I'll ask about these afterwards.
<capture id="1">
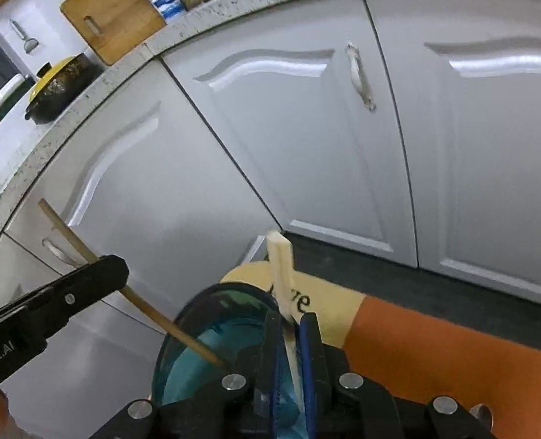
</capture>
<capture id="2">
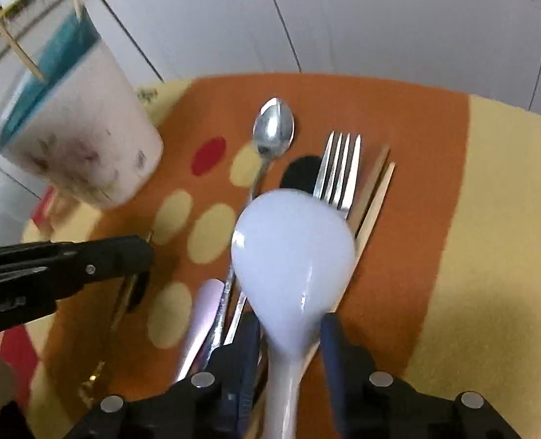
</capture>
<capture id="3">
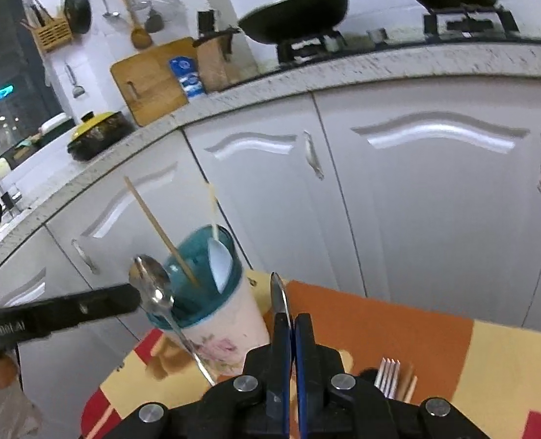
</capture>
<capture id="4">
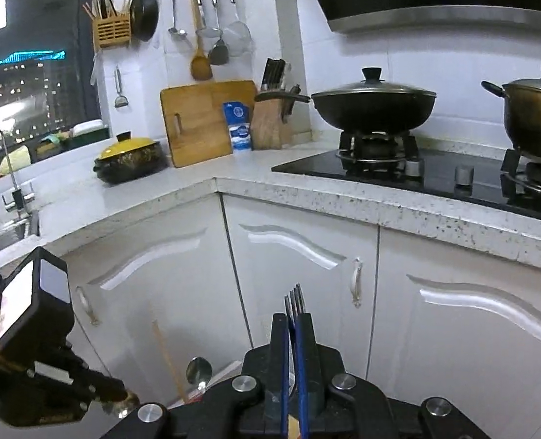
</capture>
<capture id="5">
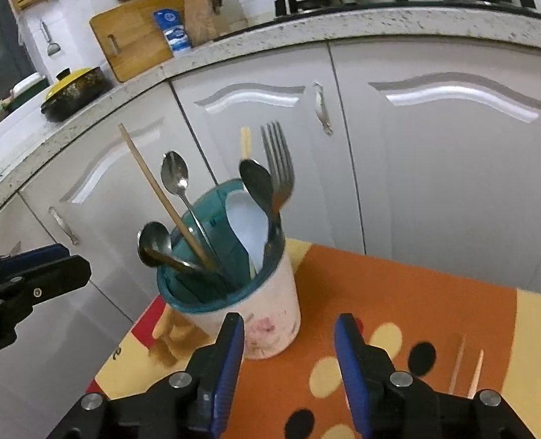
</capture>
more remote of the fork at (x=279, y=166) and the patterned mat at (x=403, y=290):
the patterned mat
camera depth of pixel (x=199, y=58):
0.589 m
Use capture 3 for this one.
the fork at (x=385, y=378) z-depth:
0.250 m
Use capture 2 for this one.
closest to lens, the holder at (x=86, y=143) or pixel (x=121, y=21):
the holder at (x=86, y=143)
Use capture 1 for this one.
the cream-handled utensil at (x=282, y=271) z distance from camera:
0.100 m
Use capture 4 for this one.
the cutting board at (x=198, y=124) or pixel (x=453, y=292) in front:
pixel (x=453, y=292)
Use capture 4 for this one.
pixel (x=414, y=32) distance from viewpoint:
0.769 m
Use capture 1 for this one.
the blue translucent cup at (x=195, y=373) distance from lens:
0.182 m
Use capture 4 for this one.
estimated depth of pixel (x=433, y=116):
0.839 m
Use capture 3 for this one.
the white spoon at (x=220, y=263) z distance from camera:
0.323 m
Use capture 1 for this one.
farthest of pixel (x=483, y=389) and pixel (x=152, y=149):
pixel (x=152, y=149)
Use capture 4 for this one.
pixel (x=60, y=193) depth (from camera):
0.937 m
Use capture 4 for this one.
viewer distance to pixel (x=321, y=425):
0.062 m
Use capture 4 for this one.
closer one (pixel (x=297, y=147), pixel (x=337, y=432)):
pixel (x=337, y=432)
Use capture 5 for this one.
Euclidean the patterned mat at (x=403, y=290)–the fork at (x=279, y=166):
0.201 m
